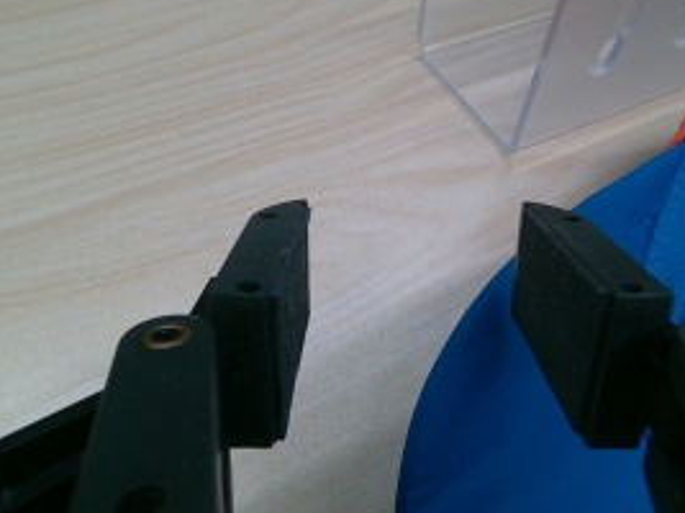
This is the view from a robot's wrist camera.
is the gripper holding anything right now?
no, it's empty
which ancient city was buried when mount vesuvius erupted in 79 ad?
pompeii was buried by the eruption, along with nearby towns like herculaneum.
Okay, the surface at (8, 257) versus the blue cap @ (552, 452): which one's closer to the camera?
The blue cap @ (552, 452)
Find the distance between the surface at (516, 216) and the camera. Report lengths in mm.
Roughly 177 millimetres
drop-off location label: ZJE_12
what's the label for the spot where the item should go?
ZJE_12
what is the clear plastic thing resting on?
the clear plastic thing is on a light wood-grain surface.
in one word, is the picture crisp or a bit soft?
soft
